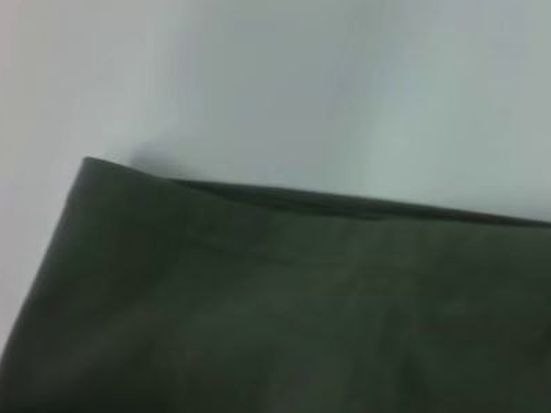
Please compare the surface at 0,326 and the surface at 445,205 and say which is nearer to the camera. the surface at 445,205
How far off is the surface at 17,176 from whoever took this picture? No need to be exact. 382 millimeters
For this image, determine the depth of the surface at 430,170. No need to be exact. 239 millimeters
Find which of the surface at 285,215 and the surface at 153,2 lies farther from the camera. the surface at 153,2
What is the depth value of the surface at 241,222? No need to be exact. 280 millimeters
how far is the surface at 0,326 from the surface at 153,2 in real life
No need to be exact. 148 millimeters
